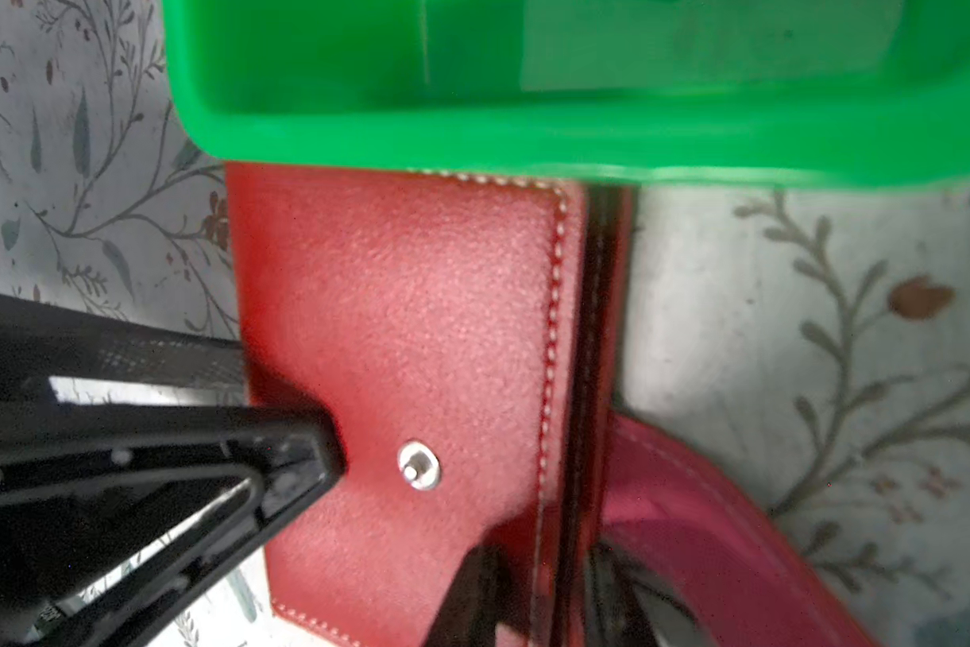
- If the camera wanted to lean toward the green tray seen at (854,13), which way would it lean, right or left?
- Right.
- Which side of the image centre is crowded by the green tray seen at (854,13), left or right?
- Right.
